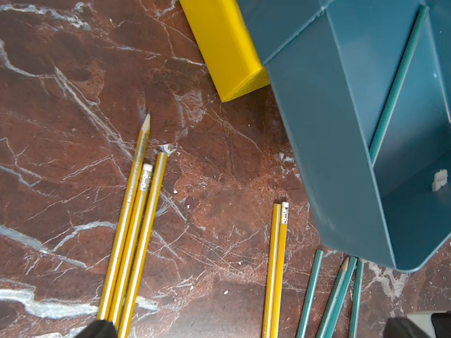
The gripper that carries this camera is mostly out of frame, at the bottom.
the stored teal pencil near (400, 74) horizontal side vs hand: right
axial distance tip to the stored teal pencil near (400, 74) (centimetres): 17.5
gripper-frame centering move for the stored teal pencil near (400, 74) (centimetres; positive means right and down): (12.3, -5.5)
